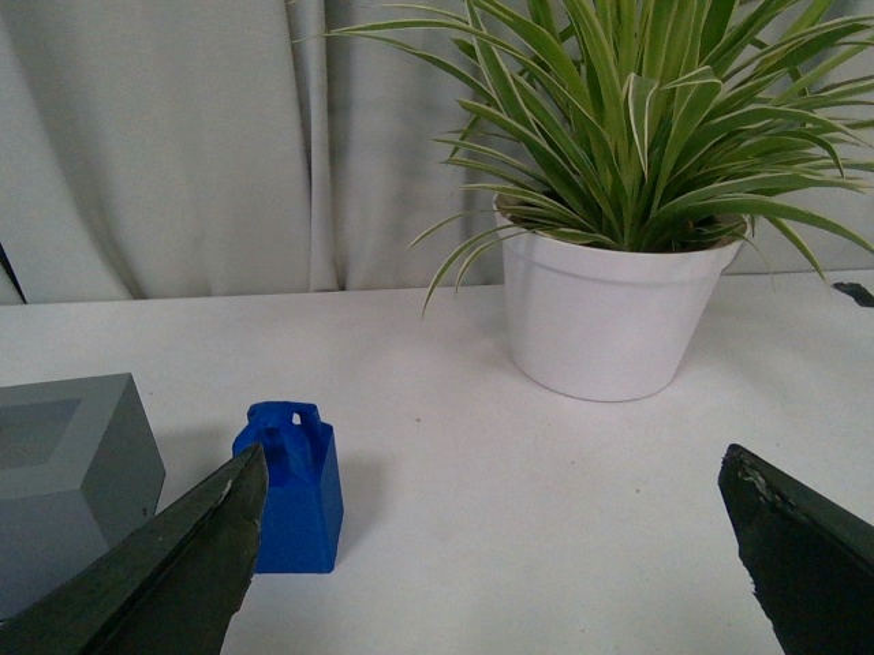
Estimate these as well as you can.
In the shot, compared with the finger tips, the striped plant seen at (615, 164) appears higher.
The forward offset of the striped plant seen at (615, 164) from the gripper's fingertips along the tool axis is 0.30 meters.
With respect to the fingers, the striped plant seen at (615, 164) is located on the right.
